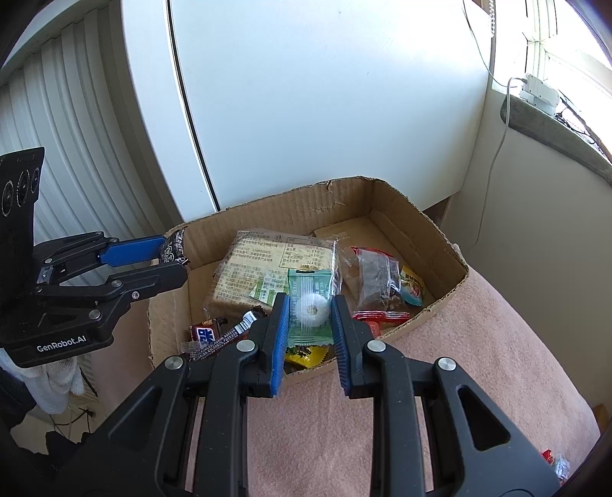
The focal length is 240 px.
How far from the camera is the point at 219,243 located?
248mm

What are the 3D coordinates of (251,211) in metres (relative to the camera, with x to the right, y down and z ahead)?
(-0.059, -0.032, 0.244)

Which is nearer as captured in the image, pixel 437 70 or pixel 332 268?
pixel 332 268

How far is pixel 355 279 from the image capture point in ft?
0.671

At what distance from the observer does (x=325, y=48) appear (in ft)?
0.609

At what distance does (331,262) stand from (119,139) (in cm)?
32.9

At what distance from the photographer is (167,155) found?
0.580 ft

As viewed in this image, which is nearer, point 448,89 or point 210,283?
point 210,283

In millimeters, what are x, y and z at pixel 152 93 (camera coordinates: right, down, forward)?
(-128, -122, 135)

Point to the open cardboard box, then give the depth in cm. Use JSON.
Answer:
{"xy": [267, 208], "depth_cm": 24.9}

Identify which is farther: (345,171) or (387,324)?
(345,171)

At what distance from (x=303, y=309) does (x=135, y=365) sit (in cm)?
20.4

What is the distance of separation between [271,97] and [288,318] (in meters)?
0.202

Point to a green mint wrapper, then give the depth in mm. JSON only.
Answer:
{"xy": [308, 306], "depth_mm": 119}

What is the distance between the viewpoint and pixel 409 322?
0.458 ft

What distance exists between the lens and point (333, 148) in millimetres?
279

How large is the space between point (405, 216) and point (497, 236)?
18.08 inches

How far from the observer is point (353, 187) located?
271 mm

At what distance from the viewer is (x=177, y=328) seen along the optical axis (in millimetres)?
182

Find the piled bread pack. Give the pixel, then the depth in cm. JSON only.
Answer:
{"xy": [267, 275], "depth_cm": 19.9}
